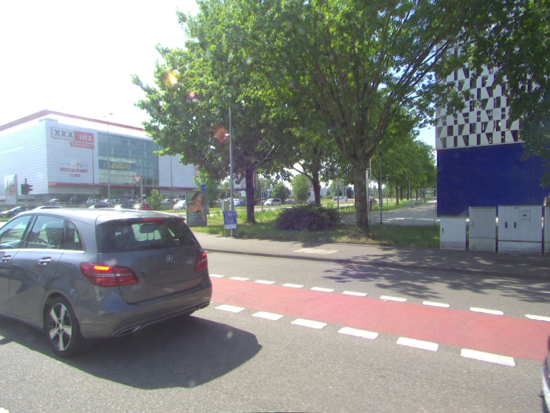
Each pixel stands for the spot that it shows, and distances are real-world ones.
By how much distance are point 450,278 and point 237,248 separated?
25.3ft

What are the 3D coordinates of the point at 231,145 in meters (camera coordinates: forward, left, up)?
(18.09, 2.34, 3.13)

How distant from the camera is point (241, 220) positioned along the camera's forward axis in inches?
1128

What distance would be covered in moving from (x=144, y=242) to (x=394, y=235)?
39.3 feet

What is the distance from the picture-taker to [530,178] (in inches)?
863

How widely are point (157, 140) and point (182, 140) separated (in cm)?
193

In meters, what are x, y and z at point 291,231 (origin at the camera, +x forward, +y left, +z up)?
(17.66, -0.86, -1.27)

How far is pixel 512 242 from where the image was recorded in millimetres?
10458

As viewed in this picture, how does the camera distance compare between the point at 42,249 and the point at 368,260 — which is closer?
the point at 42,249

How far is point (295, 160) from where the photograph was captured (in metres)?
27.7

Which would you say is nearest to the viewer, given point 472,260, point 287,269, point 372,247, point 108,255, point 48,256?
point 108,255

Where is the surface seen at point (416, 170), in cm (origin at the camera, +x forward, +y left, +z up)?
(5506, -2324, 560)

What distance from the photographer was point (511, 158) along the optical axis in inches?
885

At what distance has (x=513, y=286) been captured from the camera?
7.05 metres

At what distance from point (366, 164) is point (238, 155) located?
26.7 feet

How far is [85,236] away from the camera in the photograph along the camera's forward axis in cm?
363

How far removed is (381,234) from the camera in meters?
15.3

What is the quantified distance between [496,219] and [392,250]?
3.34m

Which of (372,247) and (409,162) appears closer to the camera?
(372,247)

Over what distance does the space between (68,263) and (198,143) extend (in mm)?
20380

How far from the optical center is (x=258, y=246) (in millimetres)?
13561

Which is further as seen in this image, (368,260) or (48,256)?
(368,260)

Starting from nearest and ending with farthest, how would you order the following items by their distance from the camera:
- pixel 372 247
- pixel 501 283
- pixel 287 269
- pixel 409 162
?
pixel 501 283
pixel 287 269
pixel 372 247
pixel 409 162
